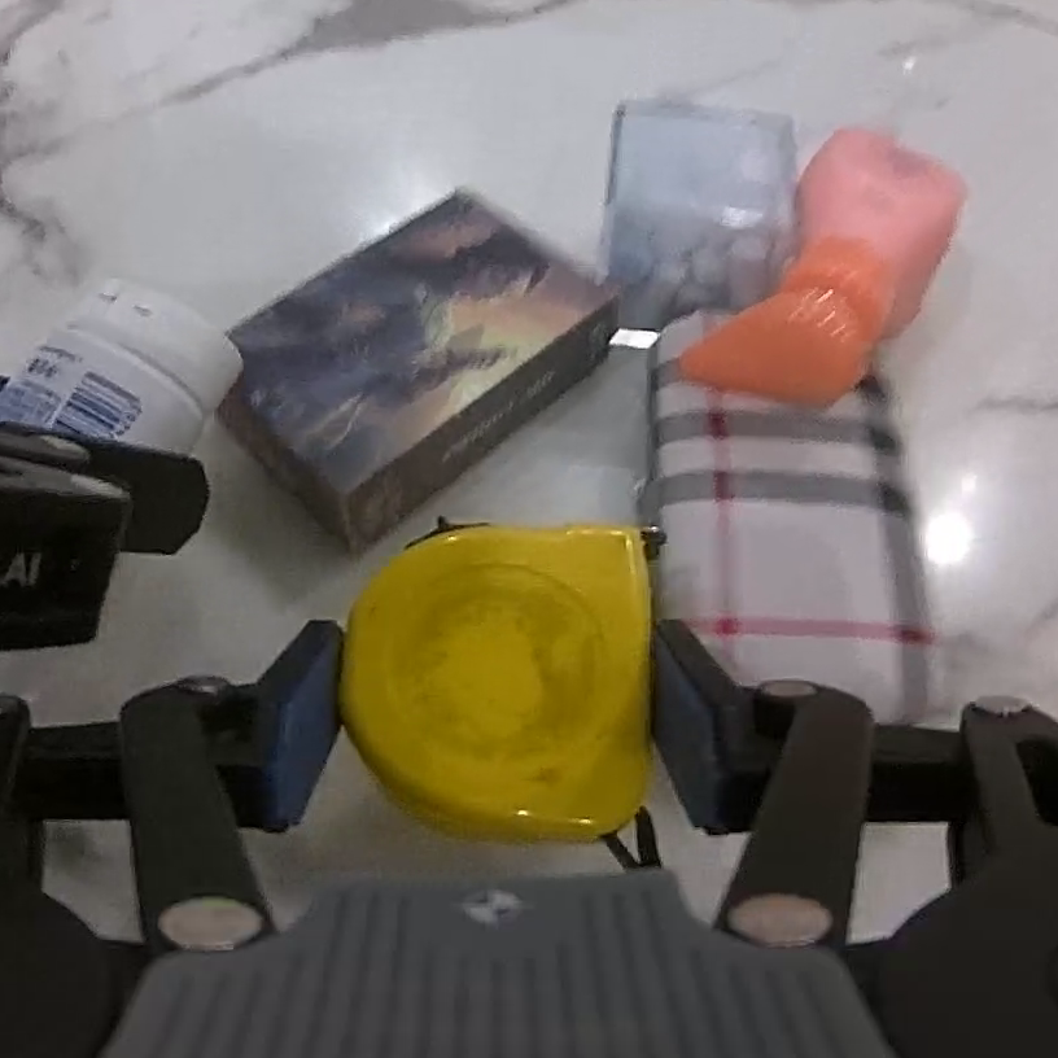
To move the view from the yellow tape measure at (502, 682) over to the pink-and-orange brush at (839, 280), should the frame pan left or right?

Right

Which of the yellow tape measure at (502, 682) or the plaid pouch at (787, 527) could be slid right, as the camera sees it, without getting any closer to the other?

The plaid pouch

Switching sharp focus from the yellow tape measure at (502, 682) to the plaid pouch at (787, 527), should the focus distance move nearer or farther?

Farther

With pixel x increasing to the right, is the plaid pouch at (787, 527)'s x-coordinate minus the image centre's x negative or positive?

Positive

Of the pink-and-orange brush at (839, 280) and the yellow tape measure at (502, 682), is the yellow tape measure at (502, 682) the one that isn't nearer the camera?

No

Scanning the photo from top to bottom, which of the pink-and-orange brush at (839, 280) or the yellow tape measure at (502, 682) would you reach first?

The pink-and-orange brush

